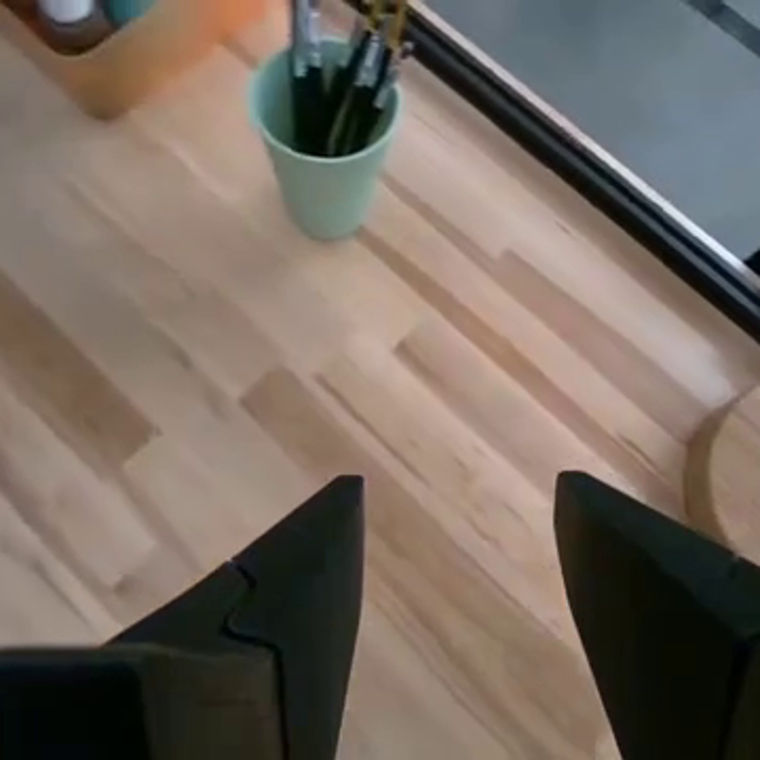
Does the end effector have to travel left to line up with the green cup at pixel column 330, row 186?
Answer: yes
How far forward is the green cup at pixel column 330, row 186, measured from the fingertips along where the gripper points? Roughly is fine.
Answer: about 31 cm
